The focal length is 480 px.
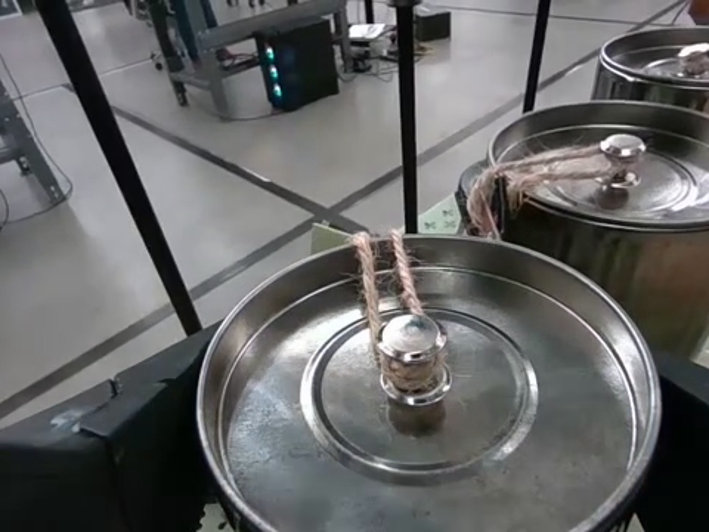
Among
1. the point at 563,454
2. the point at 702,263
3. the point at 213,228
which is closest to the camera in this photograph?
the point at 563,454

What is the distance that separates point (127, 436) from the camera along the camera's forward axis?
0.063m

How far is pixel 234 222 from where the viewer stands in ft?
7.337

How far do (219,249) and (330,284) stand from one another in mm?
2045

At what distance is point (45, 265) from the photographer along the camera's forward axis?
2.121 m

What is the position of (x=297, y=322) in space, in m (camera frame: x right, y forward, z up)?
(-0.012, 0.105, -0.012)

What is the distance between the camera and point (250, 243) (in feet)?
6.851

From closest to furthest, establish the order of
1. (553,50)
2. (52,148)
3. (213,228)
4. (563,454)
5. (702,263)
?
(563,454), (702,263), (213,228), (52,148), (553,50)

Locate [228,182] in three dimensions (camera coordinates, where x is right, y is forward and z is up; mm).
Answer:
(-667, 2554, 441)

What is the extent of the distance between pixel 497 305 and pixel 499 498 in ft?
0.138

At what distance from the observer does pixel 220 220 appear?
2260 mm

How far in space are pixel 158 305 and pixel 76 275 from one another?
1.605 feet

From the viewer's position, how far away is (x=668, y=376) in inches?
3.00

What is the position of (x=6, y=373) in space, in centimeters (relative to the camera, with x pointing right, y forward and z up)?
(-116.9, 162.4, -36.1)

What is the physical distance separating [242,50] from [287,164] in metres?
1.228

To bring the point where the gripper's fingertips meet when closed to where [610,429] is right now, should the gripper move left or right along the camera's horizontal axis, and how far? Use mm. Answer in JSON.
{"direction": "right", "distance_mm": 30}

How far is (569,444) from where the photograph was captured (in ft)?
0.256

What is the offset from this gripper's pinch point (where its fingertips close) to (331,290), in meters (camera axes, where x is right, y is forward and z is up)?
(-0.018, 0.001, 0.014)

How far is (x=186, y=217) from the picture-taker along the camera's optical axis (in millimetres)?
2316

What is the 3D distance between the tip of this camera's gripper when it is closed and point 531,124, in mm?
108

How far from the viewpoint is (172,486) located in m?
0.075

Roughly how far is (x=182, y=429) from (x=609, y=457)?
0.069 meters

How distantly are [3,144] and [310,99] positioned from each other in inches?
72.11

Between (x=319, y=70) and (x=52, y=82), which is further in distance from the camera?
(x=52, y=82)

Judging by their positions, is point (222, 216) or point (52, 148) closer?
point (222, 216)

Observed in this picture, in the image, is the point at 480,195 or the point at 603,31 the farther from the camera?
the point at 603,31

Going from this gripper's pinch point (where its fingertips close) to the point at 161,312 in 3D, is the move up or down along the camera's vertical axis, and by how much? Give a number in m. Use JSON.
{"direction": "down", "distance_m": 0.153}
